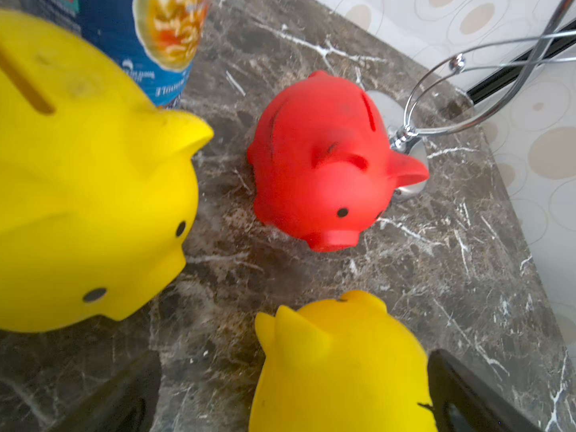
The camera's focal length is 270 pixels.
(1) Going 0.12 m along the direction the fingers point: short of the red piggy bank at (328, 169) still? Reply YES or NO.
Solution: NO.
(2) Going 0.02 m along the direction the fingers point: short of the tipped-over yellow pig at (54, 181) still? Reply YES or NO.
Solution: NO.
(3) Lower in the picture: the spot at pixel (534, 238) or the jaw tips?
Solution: In the picture, the jaw tips appear lower than the spot at pixel (534, 238).
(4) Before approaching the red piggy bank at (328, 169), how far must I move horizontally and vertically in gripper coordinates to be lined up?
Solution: To center the red piggy bank at (328, 169) on the tool axis, the gripper moves 2.1 cm right and 3.9 cm up.
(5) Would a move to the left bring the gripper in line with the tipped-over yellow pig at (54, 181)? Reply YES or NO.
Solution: YES.
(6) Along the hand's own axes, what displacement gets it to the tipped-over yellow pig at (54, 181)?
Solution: Go 6.7 cm left, 6.2 cm up and 0.8 cm forward.
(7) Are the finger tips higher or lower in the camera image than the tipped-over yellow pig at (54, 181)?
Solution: The finger tips are lower in the camera image.
